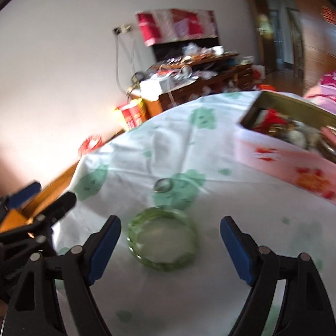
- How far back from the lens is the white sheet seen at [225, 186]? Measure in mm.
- 158 mm.
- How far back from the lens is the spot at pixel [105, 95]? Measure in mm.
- 1202 mm.
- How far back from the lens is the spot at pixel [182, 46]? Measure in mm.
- 1180 mm.
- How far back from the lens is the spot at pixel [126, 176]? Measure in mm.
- 196 mm.
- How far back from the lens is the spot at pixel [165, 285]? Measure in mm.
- 102 mm.
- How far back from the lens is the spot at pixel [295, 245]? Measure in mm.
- 92 mm.
